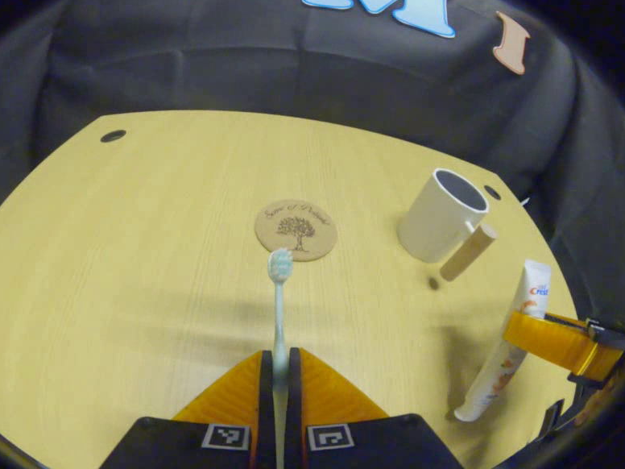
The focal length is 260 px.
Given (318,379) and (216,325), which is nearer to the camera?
(318,379)

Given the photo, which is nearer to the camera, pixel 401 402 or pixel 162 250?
pixel 401 402

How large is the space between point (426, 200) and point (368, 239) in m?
0.10

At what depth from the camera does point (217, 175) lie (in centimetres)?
35.6

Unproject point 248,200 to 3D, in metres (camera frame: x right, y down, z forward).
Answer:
(-0.084, -0.052, 0.331)

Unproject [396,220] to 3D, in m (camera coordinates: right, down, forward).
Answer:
(0.127, -0.025, 0.375)

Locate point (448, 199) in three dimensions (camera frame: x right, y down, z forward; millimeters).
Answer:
(151, -45, 256)

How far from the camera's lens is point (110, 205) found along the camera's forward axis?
269 mm

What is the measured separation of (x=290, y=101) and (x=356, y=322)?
26.64 inches

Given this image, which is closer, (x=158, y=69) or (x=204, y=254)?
(x=204, y=254)

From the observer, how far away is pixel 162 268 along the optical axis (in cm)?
23.1

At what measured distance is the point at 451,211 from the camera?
26.0 centimetres

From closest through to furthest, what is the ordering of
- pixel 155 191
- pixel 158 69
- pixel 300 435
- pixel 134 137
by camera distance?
1. pixel 300 435
2. pixel 155 191
3. pixel 134 137
4. pixel 158 69

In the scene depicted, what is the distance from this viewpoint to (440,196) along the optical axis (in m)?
0.26

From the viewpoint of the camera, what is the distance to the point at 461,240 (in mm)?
281

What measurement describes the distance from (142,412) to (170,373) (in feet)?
0.17

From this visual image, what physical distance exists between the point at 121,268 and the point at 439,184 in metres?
0.37

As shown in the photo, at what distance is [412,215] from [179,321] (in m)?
0.30

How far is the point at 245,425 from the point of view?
0.200 feet

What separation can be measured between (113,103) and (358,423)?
103.7 centimetres

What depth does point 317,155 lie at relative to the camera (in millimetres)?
456

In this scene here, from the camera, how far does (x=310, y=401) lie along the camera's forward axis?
3.41 inches

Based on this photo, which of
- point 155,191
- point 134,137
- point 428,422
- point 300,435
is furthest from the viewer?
point 134,137
